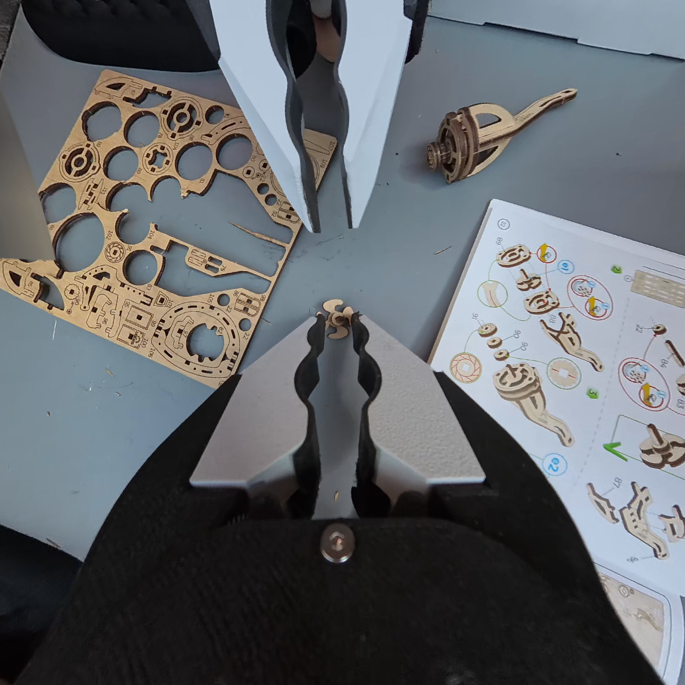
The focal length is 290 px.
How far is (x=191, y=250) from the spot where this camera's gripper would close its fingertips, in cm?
10.2

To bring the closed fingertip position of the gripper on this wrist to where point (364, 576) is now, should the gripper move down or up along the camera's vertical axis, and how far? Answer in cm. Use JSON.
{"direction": "down", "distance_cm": 5.1}

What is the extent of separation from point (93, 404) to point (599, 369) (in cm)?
28.1

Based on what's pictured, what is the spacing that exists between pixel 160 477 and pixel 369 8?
14.6cm

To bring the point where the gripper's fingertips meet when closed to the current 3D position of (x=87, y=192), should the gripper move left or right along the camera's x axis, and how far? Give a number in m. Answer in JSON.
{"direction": "left", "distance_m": 0.166}

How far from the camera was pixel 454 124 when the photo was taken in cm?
13.9

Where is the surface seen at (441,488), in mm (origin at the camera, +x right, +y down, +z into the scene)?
(22, 32, 63)

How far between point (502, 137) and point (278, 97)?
0.376 feet

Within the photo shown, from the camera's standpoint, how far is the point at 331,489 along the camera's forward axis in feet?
0.513

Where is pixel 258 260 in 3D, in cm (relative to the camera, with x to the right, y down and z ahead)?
(-5.1, -5.0, 17.5)

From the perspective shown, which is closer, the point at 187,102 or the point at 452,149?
the point at 452,149

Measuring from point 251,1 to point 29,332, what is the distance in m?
0.228

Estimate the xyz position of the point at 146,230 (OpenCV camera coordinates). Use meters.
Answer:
(-0.127, -0.073, 0.187)

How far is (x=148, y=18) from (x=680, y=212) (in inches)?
12.94

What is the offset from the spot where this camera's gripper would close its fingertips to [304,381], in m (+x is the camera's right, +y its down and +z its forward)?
(-0.012, 0.027, -0.052)

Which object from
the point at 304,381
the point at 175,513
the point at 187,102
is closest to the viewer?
the point at 175,513

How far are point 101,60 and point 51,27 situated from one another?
33 mm

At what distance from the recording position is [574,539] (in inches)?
2.13

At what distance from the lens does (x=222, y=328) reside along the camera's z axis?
17.0 centimetres

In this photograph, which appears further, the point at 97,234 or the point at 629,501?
the point at 97,234

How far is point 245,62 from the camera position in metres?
0.099

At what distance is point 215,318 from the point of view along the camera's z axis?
0.170m

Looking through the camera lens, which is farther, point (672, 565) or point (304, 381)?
point (672, 565)

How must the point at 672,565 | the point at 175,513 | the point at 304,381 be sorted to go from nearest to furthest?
the point at 175,513 < the point at 304,381 < the point at 672,565

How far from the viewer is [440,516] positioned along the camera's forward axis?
0.061m

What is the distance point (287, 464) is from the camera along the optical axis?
0.224 feet

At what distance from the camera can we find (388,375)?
0.095 m
